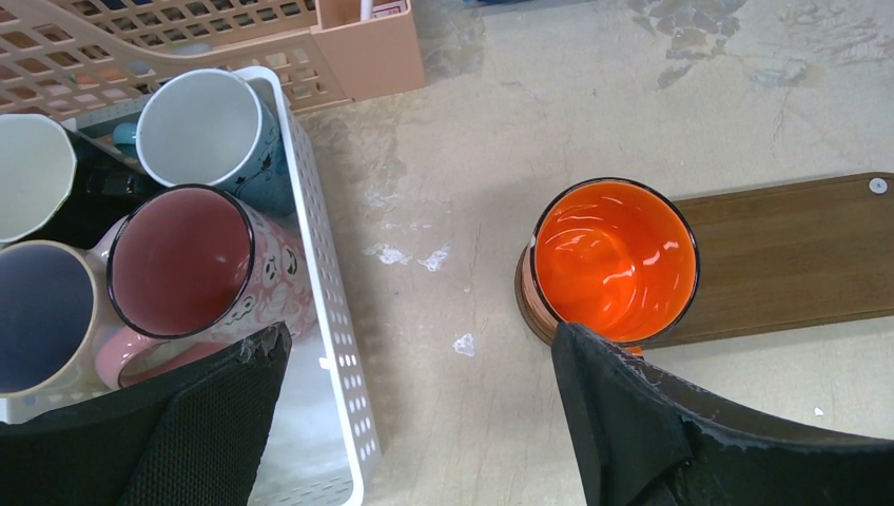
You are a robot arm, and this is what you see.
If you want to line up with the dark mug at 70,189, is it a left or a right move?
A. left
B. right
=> A
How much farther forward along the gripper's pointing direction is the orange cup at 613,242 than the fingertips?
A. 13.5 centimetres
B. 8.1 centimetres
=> A
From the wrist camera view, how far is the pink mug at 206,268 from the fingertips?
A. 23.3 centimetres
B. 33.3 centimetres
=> A
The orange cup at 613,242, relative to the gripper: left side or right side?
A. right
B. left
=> A
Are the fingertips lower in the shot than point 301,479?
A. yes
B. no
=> B
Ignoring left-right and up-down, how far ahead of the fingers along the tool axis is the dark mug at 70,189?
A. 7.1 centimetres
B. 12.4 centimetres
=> B
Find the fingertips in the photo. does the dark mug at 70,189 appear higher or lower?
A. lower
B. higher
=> B
